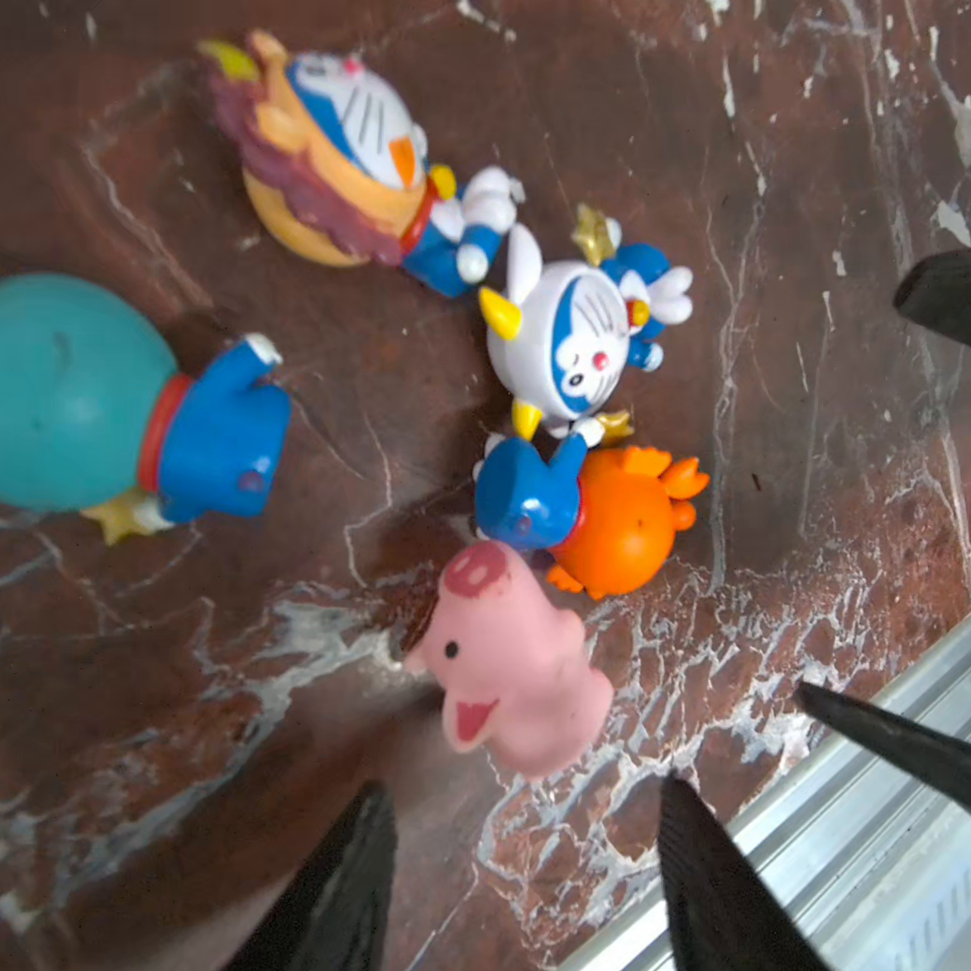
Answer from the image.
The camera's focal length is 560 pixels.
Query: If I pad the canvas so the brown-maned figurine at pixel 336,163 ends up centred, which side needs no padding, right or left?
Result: Right
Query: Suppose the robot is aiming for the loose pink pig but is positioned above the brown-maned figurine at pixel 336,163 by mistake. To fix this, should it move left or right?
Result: Right
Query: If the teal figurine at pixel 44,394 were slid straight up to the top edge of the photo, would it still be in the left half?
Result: Yes
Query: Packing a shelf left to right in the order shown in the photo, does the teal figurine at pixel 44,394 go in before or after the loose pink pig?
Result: Before
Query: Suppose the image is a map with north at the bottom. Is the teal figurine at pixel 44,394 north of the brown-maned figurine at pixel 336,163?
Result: Yes
